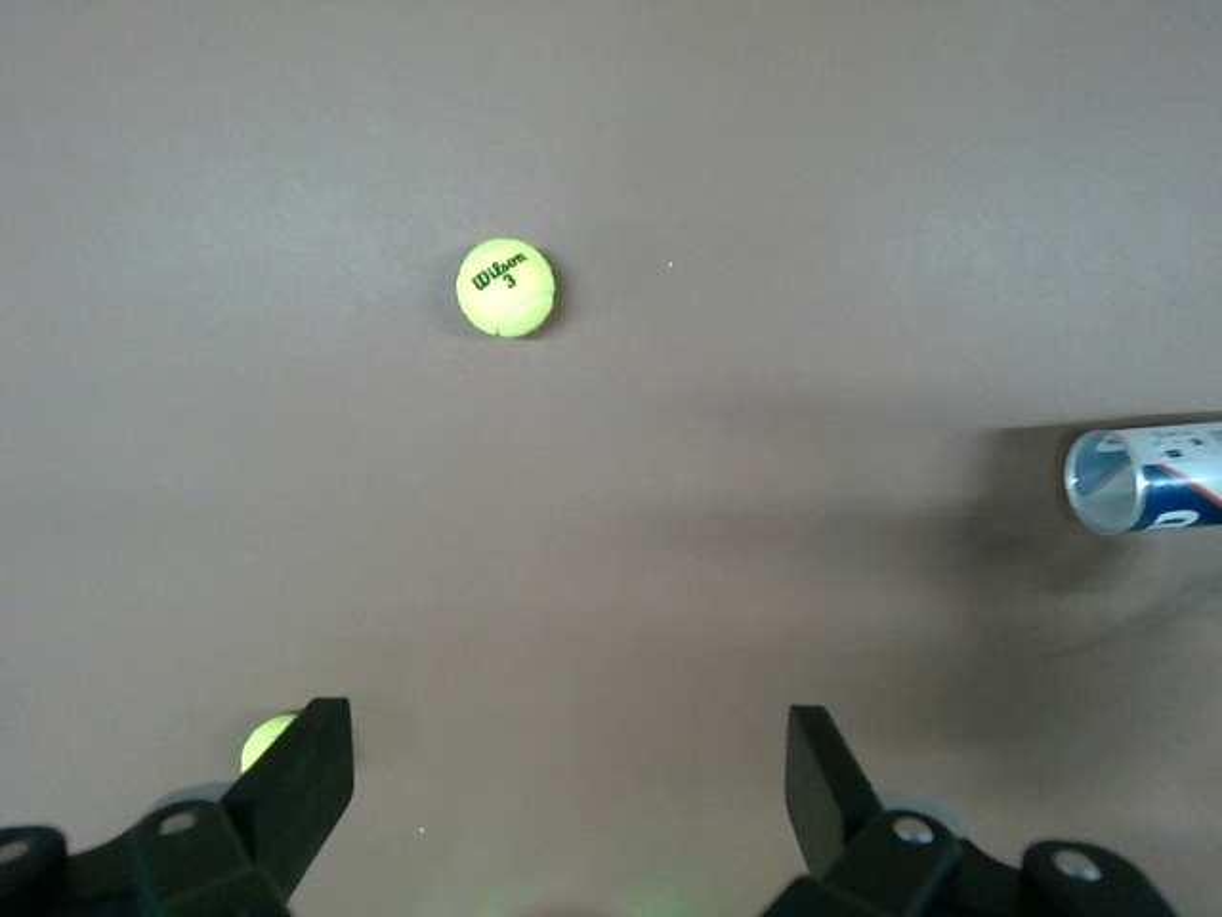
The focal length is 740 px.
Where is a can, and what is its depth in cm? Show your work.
Location: (1148, 478)
Opposite edges: (1141, 429), (1148, 530)
Apparent span = √((1148 - 1141)² + (530 - 429)²) = 101 px
Actual span ≈ 7.7 cm
Distance from the camera = focal length · actual span / apparent span = 740 · 7.7 / 101 = 56.4 cm
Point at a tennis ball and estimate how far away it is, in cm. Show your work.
Location: (506, 285)
Opposite edges: (457, 287), (554, 287)
Apparent span = 554 - 457 = 97 px
Actual span ≈ 6.7 cm
Distance from the camera = focal length · actual span / apparent span = 740 · 6.7 / 97 = 51.1 cm
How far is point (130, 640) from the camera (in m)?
0.617
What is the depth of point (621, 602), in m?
0.617
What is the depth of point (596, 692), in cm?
63.3
